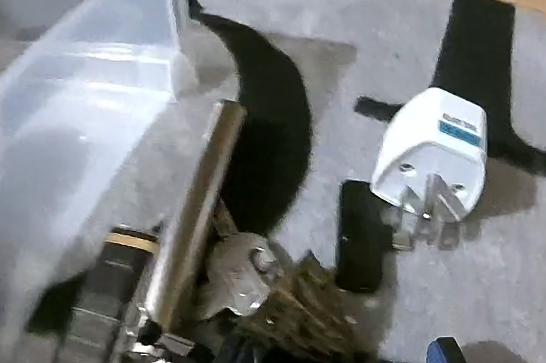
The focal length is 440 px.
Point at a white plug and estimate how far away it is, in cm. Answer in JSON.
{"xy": [438, 135], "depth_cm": 13.4}
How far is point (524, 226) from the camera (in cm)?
16.3
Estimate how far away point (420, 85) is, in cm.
20.4
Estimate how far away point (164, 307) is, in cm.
12.6
